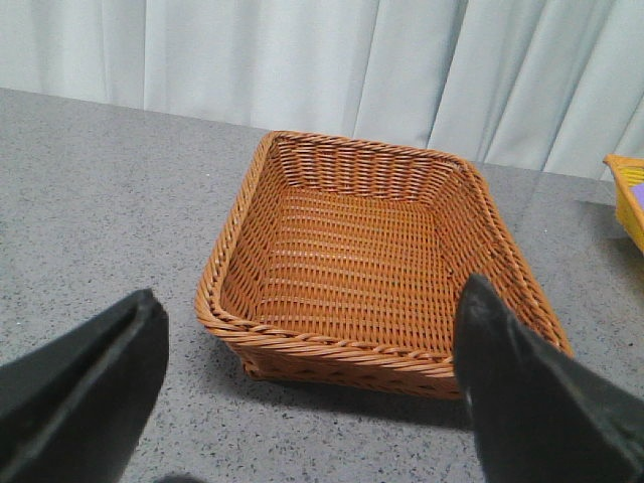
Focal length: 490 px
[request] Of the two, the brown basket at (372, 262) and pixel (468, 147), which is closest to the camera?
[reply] The brown basket at (372, 262)
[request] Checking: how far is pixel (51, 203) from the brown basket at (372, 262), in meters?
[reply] About 0.320 m
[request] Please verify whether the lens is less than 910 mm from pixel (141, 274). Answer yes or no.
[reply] Yes
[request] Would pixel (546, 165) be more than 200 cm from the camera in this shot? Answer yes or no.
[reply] No
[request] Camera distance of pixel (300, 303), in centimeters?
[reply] About 40.0 cm
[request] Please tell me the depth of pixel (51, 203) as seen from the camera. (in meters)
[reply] About 0.490 m
